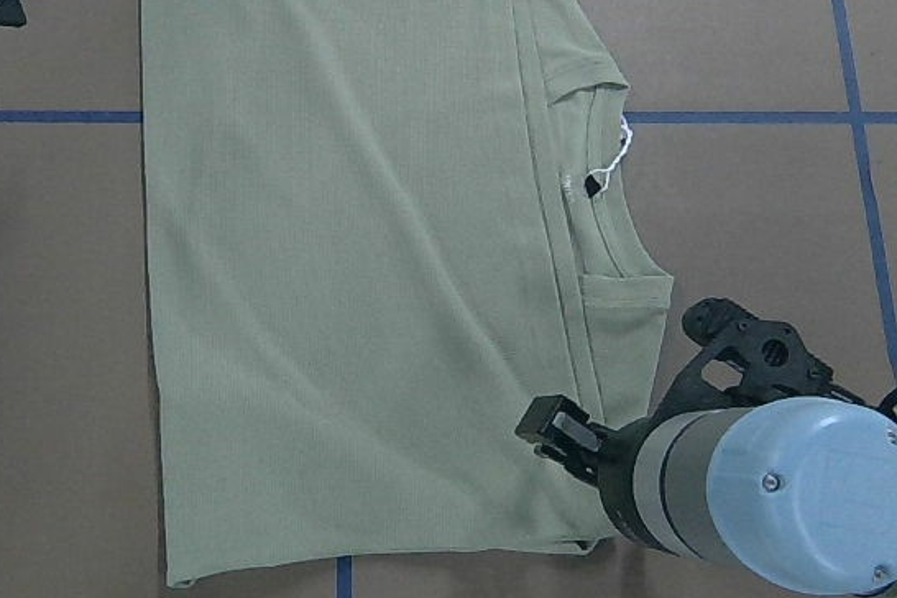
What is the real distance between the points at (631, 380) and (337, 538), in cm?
23.7
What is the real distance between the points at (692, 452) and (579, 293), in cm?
31.7
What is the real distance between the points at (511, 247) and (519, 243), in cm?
0.7
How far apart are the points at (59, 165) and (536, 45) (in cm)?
38.6
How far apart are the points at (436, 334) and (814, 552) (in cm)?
41.3
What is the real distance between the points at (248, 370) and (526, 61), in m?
0.33
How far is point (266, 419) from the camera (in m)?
0.78
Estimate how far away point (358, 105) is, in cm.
89.0
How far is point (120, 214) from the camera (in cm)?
86.5
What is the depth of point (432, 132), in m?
0.89
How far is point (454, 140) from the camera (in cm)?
88.9
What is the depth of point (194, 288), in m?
0.84
